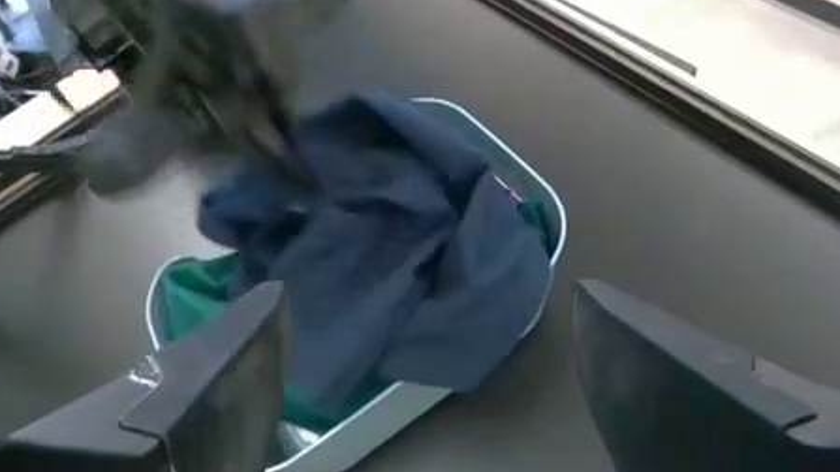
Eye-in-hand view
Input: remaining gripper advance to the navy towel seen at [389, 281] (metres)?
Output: Around 0.252 metres
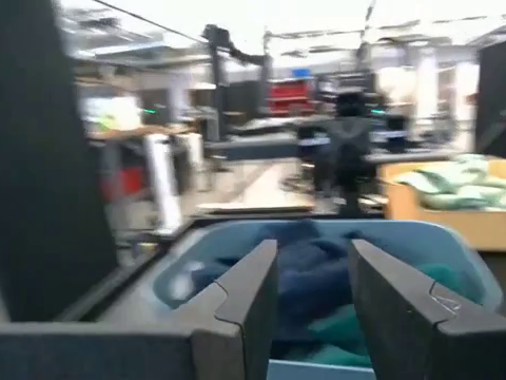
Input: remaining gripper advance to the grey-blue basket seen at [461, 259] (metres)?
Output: Around 0.174 metres
